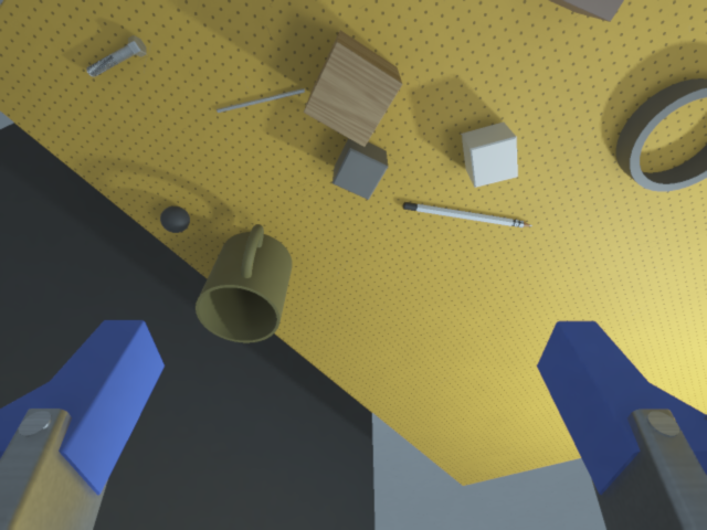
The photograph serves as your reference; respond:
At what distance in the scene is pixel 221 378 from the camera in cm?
71.4

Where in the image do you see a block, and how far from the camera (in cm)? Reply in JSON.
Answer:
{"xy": [360, 168], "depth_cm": 32.8}

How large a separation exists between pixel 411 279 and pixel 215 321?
225 mm

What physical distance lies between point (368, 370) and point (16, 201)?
566 mm

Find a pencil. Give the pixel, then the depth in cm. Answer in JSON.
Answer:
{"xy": [464, 214], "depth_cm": 39.0}

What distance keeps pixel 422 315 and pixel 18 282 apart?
536 mm

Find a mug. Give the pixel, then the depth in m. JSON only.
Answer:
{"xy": [241, 305], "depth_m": 0.435}

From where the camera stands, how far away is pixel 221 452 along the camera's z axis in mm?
645

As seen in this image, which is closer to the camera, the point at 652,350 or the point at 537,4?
the point at 537,4

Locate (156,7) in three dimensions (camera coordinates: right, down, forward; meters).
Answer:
(-0.149, -0.195, 0.288)

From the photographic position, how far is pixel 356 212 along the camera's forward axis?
0.399 metres

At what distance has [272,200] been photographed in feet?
1.283

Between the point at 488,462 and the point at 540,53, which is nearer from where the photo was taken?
the point at 540,53

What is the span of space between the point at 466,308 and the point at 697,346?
338 millimetres

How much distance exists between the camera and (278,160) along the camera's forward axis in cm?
36.4

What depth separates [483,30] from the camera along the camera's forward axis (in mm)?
294

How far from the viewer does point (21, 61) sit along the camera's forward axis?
31.3 cm

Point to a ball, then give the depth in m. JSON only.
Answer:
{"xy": [175, 219], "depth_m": 0.378}

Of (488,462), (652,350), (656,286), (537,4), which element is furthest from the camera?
(488,462)

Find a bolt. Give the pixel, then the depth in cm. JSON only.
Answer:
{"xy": [118, 56], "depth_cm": 30.0}

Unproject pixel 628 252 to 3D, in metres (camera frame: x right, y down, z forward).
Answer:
(0.307, -0.014, 0.426)

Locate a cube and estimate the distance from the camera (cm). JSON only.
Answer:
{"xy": [352, 89], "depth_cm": 27.3}

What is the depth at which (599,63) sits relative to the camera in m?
0.307
